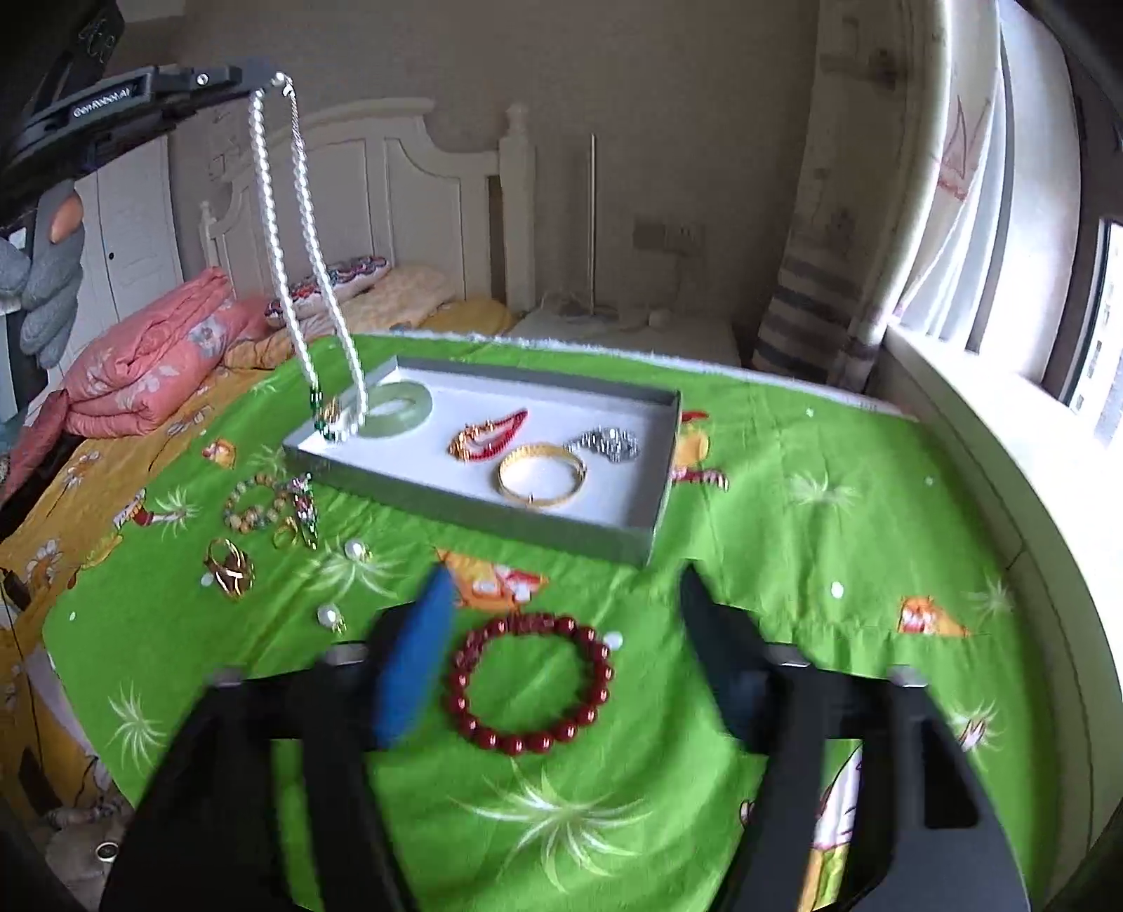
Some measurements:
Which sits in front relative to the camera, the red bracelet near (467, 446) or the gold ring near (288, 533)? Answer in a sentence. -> Comparing the red bracelet near (467, 446) and the gold ring near (288, 533), the smaller distance from the camera belongs to the gold ring.
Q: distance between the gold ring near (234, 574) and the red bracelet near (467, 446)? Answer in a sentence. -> The vector from the gold ring near (234, 574) to the red bracelet near (467, 446) has a length of 202 millimeters.
